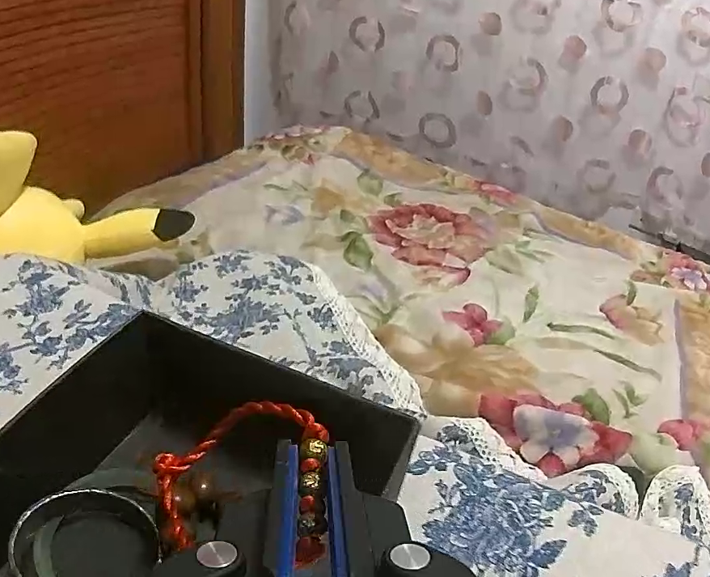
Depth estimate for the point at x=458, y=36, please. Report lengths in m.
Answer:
1.715 m, roughly.
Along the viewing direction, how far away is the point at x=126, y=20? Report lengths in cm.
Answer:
Depth: 88.6 cm.
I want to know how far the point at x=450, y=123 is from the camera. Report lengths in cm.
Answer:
Its depth is about 190.3 cm.
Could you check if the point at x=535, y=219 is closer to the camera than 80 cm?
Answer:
no
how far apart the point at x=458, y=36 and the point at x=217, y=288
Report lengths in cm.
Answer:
I'd say 154.6 cm.
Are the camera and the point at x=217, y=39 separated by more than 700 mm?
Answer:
yes
